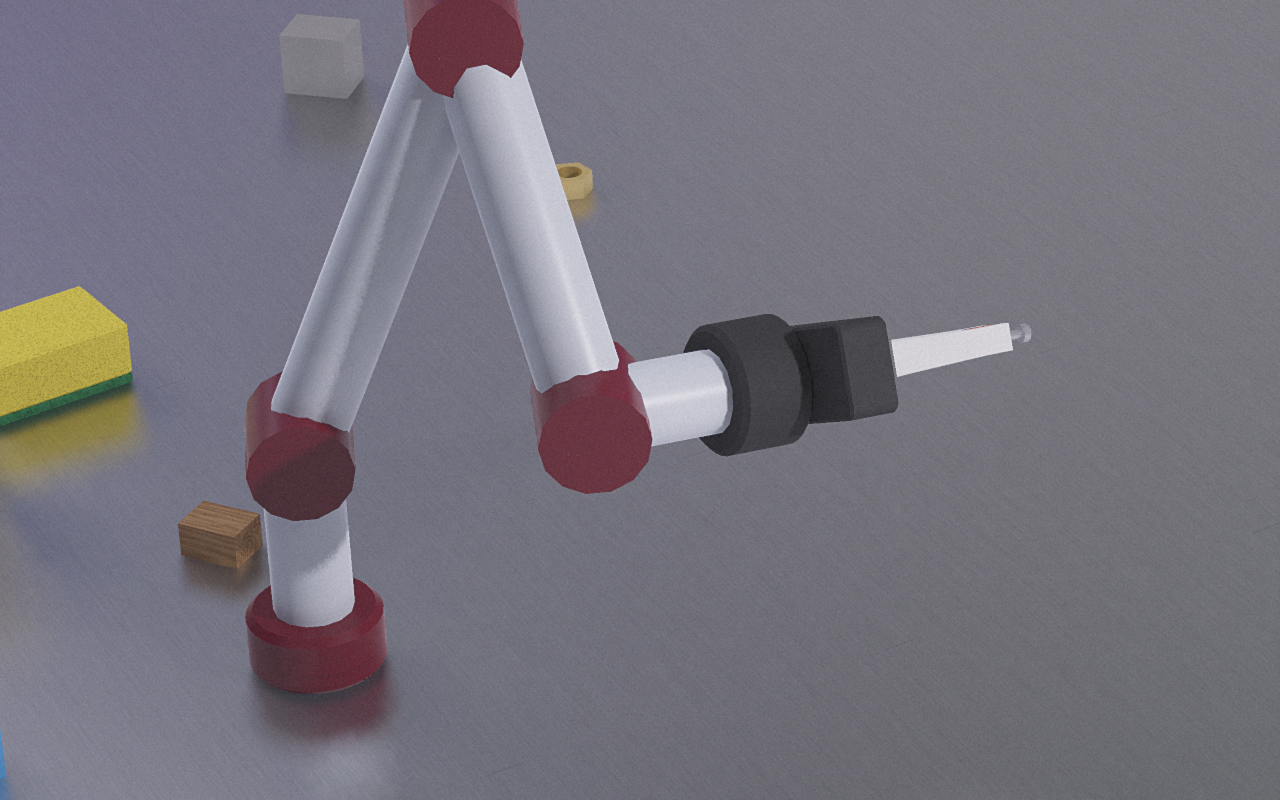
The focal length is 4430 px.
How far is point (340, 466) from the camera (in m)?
2.292
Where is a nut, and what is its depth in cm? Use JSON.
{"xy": [575, 180], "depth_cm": 283.9}
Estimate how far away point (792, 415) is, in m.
2.232
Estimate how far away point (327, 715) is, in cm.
233.8
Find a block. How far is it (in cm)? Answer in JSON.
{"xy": [220, 534], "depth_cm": 246.3}
